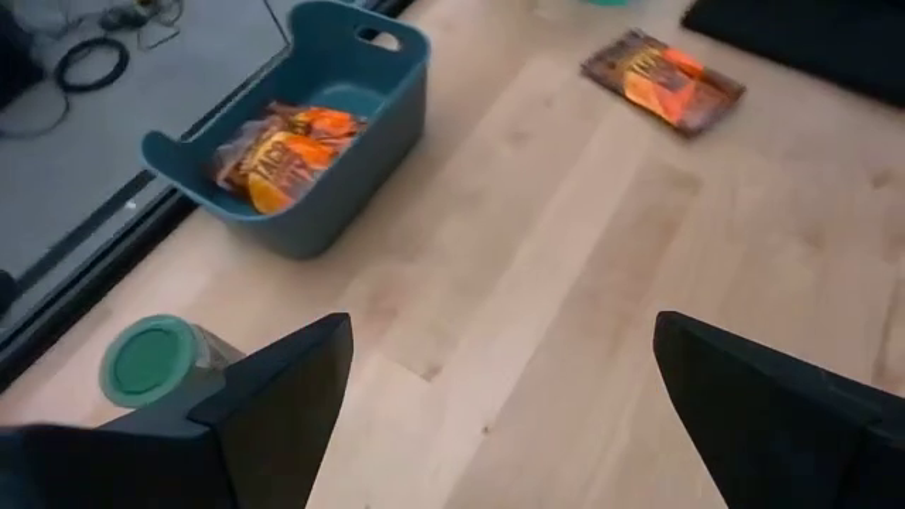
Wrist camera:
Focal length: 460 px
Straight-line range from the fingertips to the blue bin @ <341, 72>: 15.3 inches.
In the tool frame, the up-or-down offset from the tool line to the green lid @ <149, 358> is 2.4 inches down.
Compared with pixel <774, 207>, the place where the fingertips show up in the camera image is lower.
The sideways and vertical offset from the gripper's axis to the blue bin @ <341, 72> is 4.7 inches left and 2.9 inches up.
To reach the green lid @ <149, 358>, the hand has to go left.
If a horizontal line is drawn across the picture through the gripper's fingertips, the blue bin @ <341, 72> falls above it.
